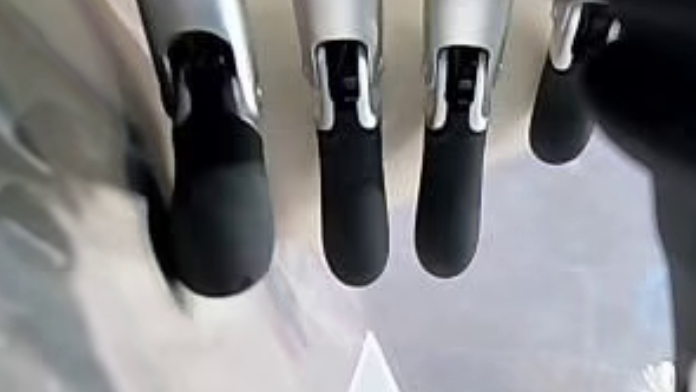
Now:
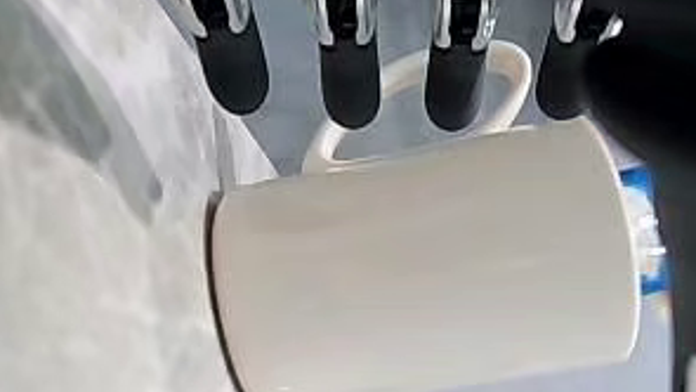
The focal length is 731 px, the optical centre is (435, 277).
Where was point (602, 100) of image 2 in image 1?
on the gripper
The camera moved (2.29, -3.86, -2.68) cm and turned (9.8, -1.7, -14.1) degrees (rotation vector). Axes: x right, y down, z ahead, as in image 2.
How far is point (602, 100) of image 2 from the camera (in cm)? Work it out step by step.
Same point in image 1: it moves with the camera, so can't triangulate
Estimated depth ≈ 6.8 cm
